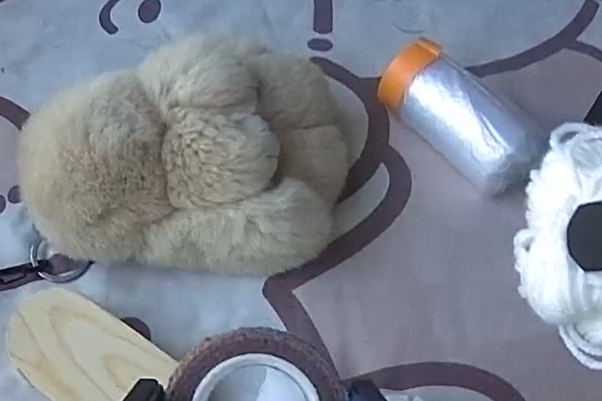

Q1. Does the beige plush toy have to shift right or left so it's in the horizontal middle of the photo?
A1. Right

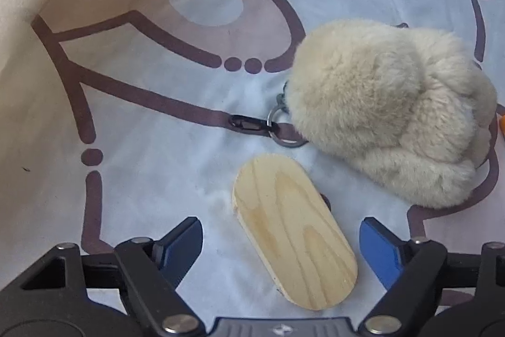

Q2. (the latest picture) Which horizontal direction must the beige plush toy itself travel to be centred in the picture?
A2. Left

